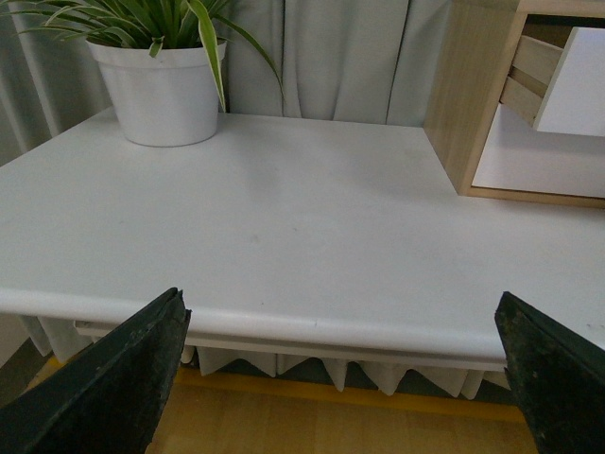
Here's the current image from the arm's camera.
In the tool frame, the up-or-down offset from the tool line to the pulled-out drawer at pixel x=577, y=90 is 1.5 centimetres up.
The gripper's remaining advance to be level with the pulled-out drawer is 24.2 centimetres.
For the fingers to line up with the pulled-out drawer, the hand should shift 21.4 centimetres to the right.
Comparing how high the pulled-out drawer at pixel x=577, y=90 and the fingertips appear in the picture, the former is higher.
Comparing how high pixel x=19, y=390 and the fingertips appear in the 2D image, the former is lower.
